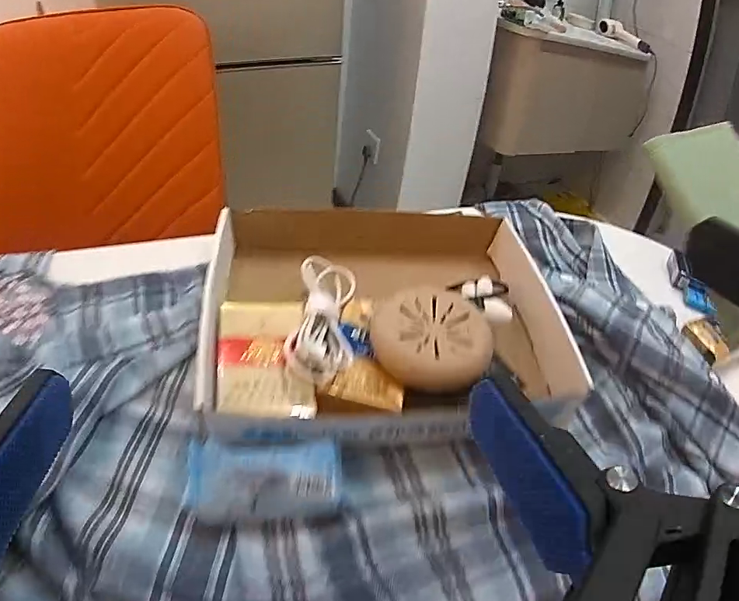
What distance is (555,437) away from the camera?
0.089 m

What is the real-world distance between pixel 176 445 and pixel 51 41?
49.2cm

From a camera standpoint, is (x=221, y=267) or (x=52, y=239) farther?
(x=52, y=239)

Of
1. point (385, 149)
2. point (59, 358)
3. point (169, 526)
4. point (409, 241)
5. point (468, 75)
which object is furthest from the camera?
point (385, 149)

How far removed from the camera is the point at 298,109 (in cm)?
98.0

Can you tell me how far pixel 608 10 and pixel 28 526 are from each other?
219.3 cm

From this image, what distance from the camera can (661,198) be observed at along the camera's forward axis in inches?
69.81

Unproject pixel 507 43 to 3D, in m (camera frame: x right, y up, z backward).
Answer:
(0.438, 0.715, -1.208)

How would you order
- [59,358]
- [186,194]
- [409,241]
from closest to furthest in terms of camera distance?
1. [59,358]
2. [409,241]
3. [186,194]

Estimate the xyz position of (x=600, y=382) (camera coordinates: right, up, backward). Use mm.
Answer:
(176, -65, -328)

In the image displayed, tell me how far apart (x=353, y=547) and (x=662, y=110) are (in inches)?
79.51

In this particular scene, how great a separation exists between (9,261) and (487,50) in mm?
1232

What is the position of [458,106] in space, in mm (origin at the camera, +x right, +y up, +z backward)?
(266, 522, -1238)

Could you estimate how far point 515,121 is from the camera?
135.3cm

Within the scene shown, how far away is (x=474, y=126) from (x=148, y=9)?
105.5cm

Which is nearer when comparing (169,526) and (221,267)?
(169,526)

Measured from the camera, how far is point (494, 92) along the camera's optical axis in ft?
4.383

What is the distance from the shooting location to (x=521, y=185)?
213.4 centimetres

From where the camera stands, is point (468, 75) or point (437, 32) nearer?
point (437, 32)

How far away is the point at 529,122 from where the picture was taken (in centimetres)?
137.0

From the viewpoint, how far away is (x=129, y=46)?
43.5 centimetres

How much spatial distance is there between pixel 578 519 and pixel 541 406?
217 mm

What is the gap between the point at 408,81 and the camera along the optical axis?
3.846 ft
